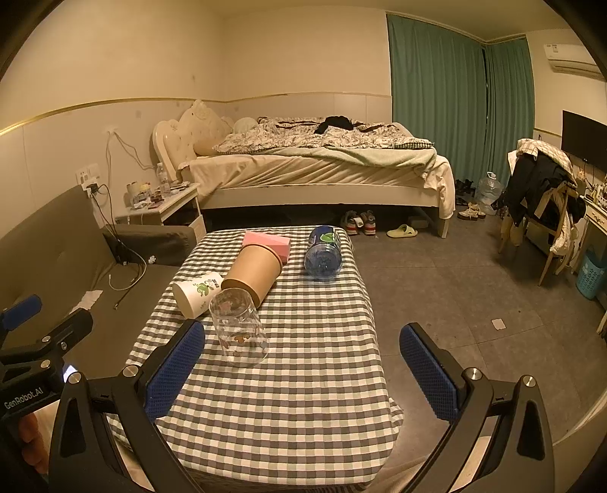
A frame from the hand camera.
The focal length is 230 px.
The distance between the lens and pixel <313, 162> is 1401 millimeters.
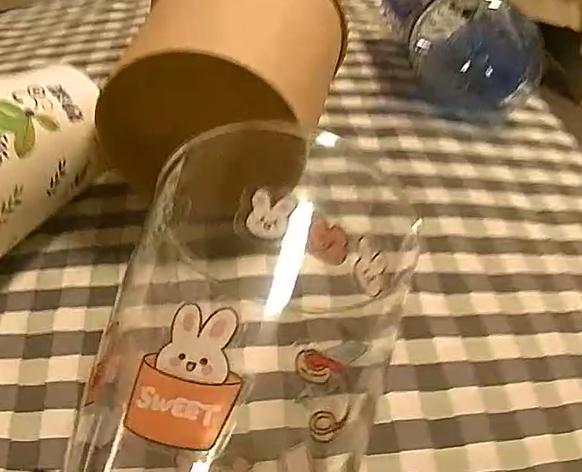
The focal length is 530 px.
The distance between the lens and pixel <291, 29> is 178 millimeters.
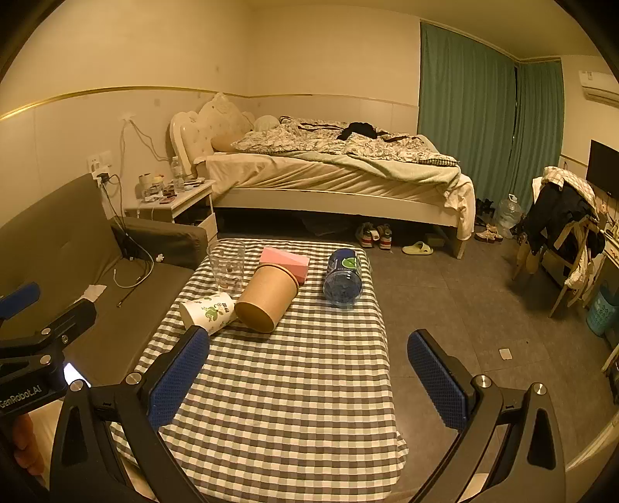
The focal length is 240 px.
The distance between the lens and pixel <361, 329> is 392 millimeters.
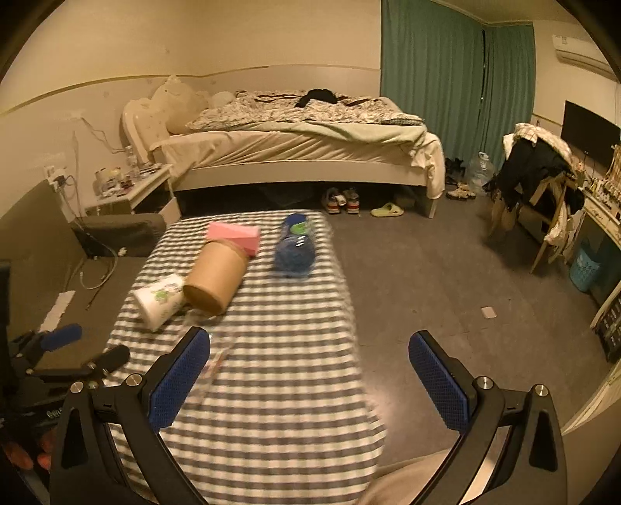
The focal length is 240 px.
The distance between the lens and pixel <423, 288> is 1086 millimeters.
